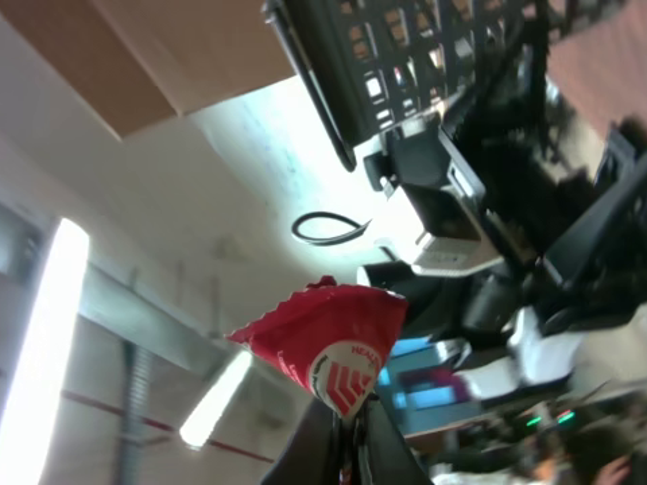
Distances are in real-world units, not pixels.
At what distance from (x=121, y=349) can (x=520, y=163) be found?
272.1 centimetres

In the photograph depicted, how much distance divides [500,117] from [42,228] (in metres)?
2.424

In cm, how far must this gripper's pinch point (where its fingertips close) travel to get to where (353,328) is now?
1.6

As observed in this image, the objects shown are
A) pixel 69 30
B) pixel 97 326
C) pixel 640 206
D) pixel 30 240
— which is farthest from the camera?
pixel 97 326

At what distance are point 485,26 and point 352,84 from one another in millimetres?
96

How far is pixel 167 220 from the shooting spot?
274.4cm

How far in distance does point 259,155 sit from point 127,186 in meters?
0.778

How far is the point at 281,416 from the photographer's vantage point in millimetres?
3796

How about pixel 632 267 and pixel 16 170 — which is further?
pixel 16 170

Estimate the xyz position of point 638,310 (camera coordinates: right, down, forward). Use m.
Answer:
(0.246, 0.053, 0.325)

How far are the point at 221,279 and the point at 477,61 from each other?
10.220 feet

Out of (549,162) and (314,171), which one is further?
(314,171)

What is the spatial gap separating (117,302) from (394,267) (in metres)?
2.587

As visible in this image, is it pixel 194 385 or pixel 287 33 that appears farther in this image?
pixel 194 385

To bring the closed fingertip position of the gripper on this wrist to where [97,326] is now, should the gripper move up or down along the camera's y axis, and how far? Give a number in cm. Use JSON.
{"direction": "down", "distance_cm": 43.2}

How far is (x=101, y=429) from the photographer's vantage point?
2.294 meters

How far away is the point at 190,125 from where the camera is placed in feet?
8.004

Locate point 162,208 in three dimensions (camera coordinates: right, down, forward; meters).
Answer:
(-0.964, -0.207, 2.683)

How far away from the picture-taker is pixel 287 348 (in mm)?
96

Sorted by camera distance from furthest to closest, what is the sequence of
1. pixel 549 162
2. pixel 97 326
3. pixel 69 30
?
pixel 97 326
pixel 69 30
pixel 549 162

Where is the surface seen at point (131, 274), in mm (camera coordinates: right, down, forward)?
(-1225, 203, 2867)

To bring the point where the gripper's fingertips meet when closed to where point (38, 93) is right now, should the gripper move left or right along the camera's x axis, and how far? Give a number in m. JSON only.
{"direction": "left", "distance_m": 1.274}

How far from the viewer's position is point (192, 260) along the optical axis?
3.033 meters

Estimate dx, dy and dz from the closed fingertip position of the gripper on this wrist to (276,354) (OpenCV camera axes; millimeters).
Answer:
(-15, -10, 1)

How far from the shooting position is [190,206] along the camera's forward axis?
2767 millimetres

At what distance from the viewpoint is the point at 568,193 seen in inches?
9.92

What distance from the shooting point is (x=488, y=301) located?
1.015 ft
